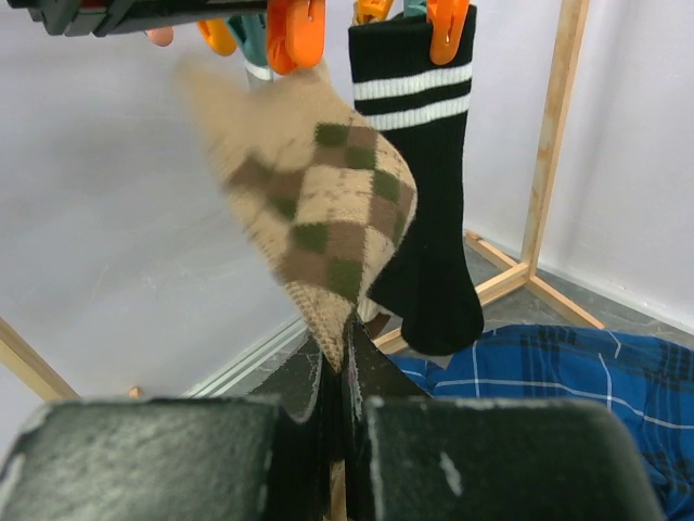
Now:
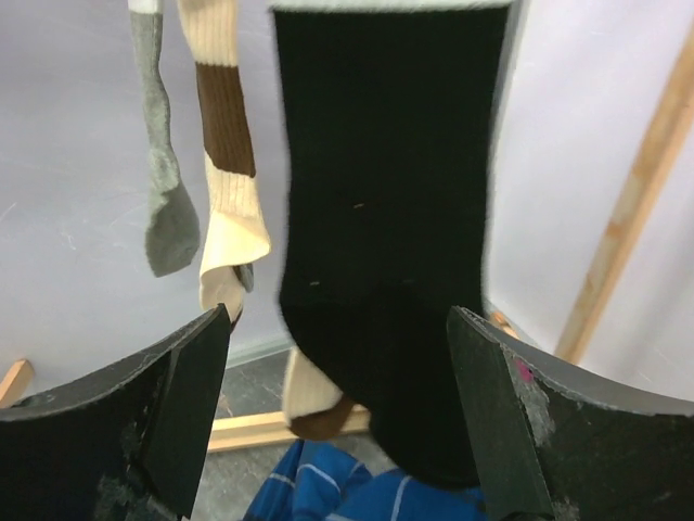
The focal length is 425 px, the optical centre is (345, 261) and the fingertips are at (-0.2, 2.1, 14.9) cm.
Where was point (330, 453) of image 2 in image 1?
[405, 360]
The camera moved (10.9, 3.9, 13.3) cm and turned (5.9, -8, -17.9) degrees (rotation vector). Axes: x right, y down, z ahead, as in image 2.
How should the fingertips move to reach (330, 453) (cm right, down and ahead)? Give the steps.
Same point in image 1: (405, 360)
Lens distortion: small
Without the rotation = (405, 360) rotated by (-5.9, 8, 17.9) degrees = (426, 434)
Shift in x = 426 - 330 = 96 px
Pixels from centre = 426 - 345 = 81 px
Depth = (focal length * move right - pixels from centre * move ahead) / shift = (425 * 10.9 - 81 * 13.3) / 96 = (4632.5 - 1077.3) / 96 = 3555.2 / 96 = 37.0 cm
Right of the camera = (x - centre x) * depth / focal length = (330 - 345) * 37.0 / 425 = -1.3 cm
Down from the camera = (y - centre y) * depth / focal length = (453 - 261) * 37.0 / 425 = 16.7 cm
Offset = (right, down, depth) - fingertips = (-1.3, 16.7, 37.0) - (-0.2, 2.1, 14.9) = (-1.1, 14.6, 22.1) cm
Between the fingers? no
